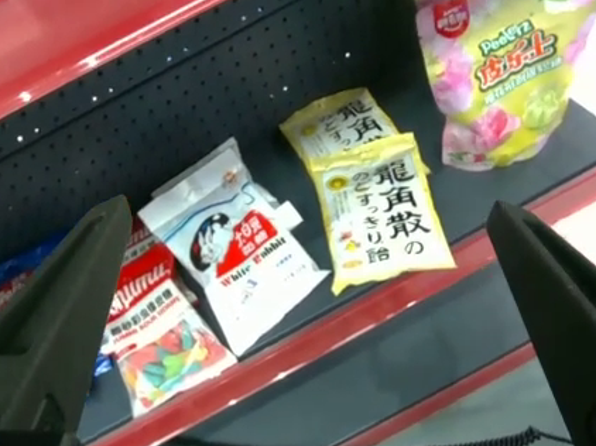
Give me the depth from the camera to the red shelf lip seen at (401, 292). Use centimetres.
About 52.6 centimetres from the camera.

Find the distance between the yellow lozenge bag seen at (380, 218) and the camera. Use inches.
The depth is 20.9 inches.

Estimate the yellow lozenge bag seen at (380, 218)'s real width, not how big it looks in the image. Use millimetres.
It's about 125 millimetres across.

